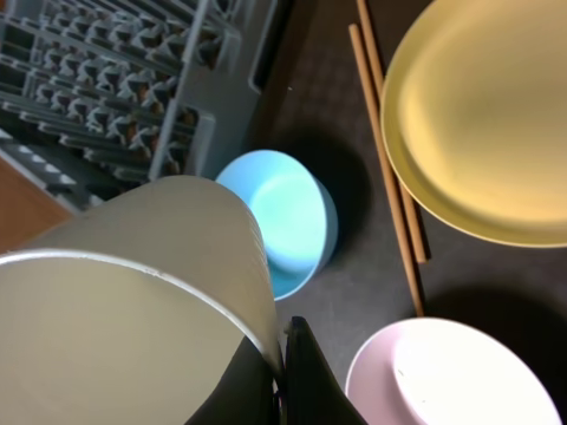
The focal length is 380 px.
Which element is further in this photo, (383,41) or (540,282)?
(383,41)

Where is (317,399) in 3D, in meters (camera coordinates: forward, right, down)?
(0.061, 0.005, 0.030)

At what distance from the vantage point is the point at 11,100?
559 millimetres

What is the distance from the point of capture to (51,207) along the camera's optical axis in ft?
1.911

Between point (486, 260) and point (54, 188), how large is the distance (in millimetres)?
412

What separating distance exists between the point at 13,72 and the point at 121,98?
270 mm

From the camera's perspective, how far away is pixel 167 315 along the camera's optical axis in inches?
5.71

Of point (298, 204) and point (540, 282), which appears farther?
point (298, 204)

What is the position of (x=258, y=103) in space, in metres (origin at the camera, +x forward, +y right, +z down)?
(0.353, -0.024, -0.101)

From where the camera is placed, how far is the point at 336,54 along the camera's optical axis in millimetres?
325

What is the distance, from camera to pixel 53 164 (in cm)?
47.2

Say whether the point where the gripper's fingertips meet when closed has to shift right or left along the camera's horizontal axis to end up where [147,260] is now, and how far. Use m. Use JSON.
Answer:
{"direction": "left", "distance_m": 0.026}

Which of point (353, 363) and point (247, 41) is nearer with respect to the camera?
point (353, 363)

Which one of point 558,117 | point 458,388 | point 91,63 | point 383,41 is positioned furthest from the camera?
point 91,63

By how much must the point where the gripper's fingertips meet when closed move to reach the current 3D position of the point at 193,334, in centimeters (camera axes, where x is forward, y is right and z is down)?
(4.8, -3.1, 1.1)

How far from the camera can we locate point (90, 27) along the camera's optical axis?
50.1 cm

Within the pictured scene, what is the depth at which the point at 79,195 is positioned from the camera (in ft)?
1.324

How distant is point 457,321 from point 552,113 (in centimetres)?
14.8

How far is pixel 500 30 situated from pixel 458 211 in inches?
4.88

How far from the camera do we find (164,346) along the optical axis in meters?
0.139

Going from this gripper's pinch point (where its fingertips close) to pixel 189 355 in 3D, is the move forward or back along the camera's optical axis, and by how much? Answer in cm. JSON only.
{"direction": "forward", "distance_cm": 4.4}

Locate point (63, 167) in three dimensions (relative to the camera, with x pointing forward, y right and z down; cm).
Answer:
(47.3, -27.7, -5.7)

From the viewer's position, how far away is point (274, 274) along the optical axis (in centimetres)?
34.3

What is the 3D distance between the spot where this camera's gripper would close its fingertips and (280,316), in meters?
0.257

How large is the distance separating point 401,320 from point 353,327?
3.9 centimetres

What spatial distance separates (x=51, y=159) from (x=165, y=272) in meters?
0.496

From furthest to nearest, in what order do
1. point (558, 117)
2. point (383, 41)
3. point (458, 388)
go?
point (383, 41)
point (458, 388)
point (558, 117)
